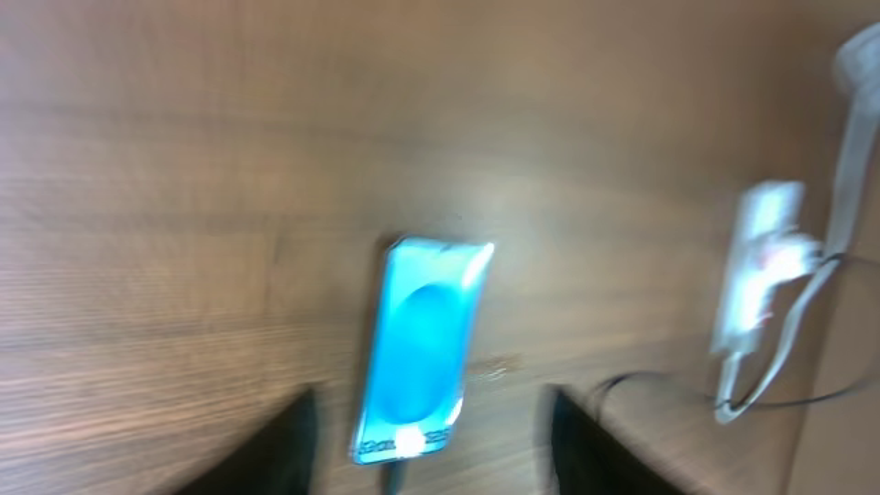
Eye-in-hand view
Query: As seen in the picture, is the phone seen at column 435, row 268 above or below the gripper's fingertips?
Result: above
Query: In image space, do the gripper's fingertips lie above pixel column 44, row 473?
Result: yes
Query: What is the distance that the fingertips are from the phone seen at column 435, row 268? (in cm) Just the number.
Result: 18
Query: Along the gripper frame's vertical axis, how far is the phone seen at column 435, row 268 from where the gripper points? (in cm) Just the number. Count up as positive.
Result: -6
